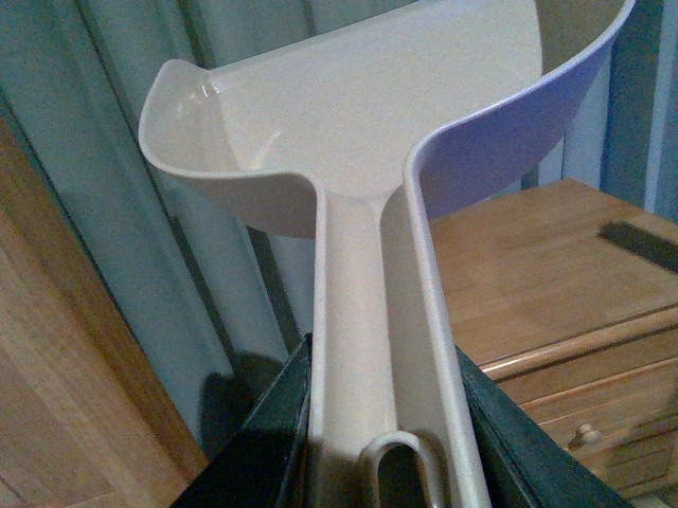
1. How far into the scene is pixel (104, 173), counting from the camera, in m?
0.681 m
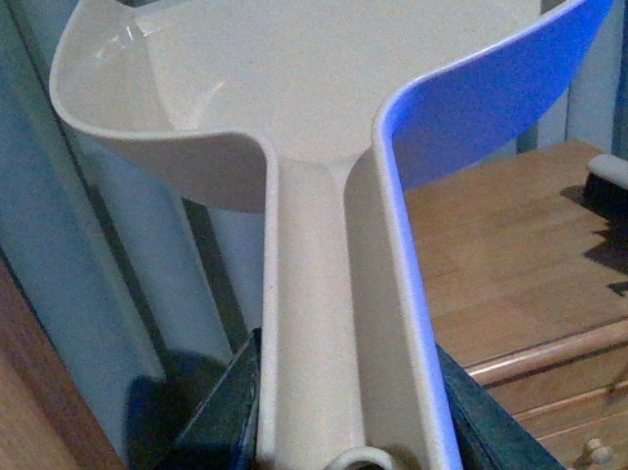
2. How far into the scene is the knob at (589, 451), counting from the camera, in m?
0.557 m
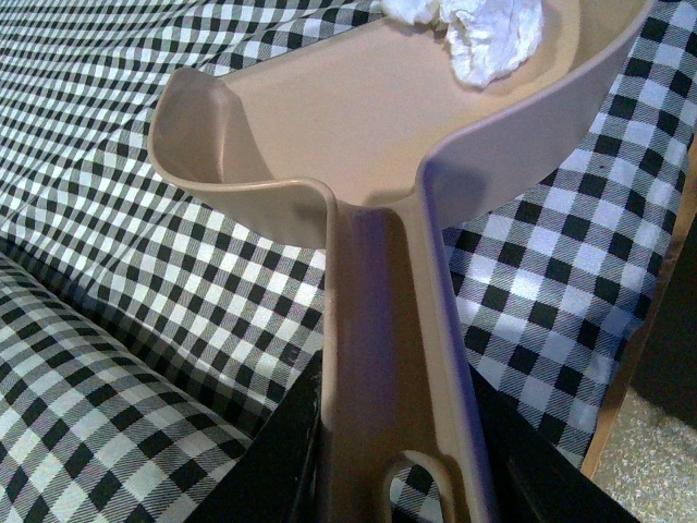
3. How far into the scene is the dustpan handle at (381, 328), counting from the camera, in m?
0.101 m
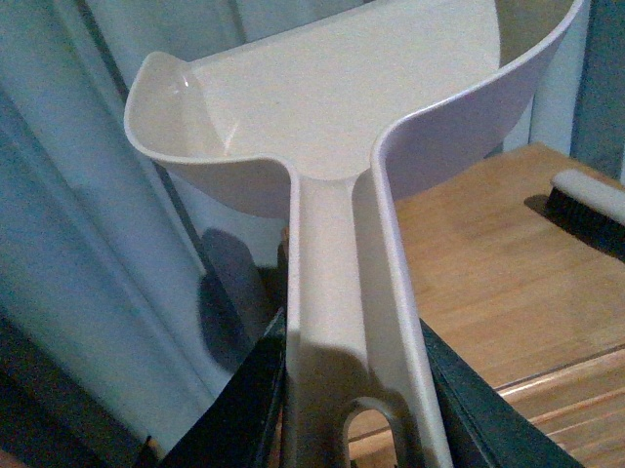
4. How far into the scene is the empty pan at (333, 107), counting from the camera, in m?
0.230 m
